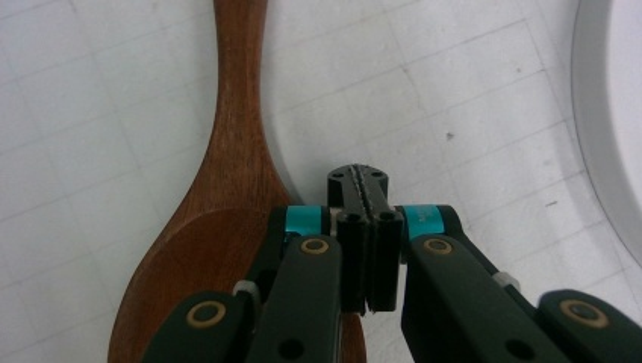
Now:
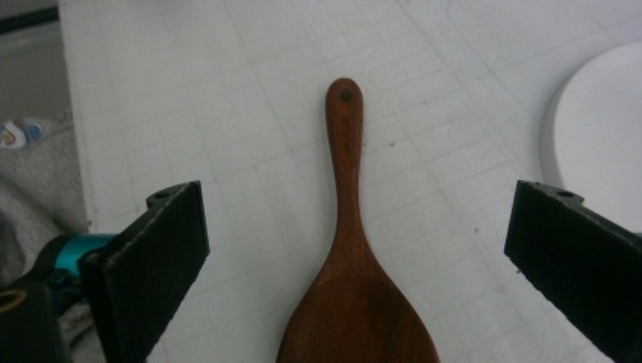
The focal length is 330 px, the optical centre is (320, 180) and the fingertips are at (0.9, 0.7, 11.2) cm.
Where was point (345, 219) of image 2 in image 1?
[230, 111]
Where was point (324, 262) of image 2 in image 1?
[190, 186]
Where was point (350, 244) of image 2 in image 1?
[236, 157]
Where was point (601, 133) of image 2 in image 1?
out of view
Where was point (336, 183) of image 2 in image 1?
[218, 43]
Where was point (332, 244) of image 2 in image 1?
[204, 155]
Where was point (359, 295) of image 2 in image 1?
[249, 238]
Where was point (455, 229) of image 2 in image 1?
[416, 132]
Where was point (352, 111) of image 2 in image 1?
out of view
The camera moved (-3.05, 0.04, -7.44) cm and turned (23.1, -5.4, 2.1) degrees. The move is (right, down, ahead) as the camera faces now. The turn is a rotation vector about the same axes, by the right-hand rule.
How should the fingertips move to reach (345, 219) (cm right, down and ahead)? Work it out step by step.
Same point in image 1: (230, 111)
Lens distortion: small
With the camera's turn undone = (230, 111) rotated by (-23.1, 5.4, -2.1) degrees = (263, 249)
Parallax in x = 263 - 345 = -82 px
Pixels from centre = 263 - 320 = -57 px
Depth = (focal length × move right - pixels from centre × move ahead) / parallax = (330 × (-3.05) - (-57) × (-7.44)) / (-82) = (-1006.5 - 424.08) / (-82) = -1430.58 / (-82) = 17.4 cm
Right of the camera = (x - centre x) × depth / focal length = (345 - 320) × 17.4 / 330 = 1.3 cm
Down from the camera = (y - centre y) × depth / focal length = (219 - 180) × 17.4 / 330 = 2.1 cm
Offset = (right, down, depth) - fingertips = (1.3, 2.1, 17.4) - (0.9, 0.7, 11.2) = (0.4, 1.4, 6.2) cm
Would closing now pinch that exact spot? no
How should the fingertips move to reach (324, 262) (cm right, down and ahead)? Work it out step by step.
Same point in image 1: (190, 186)
Lens distortion: small
With the camera's turn undone = (190, 186) rotated by (-23.1, 5.4, -2.1) degrees = (217, 330)
Parallax in x = 217 - 324 = -107 px
Pixels from centre = 217 - 320 = -103 px
Depth = (focal length × move right - pixels from centre × move ahead) / parallax = (330 × (-3.05) - (-103) × (-7.44)) / (-107) = (-1006.5 - 766.32) / (-107) = -1772.82 / (-107) = 16.6 cm
Right of the camera = (x - centre x) × depth / focal length = (324 - 320) × 16.6 / 330 = 0.2 cm
Down from the camera = (y - centre y) × depth / focal length = (262 - 180) × 16.6 / 330 = 4.1 cm
Offset = (right, down, depth) - fingertips = (0.2, 4.1, 16.6) - (0.9, 0.7, 11.2) = (-0.7, 3.4, 5.4) cm
Would closing now pinch that exact spot? no
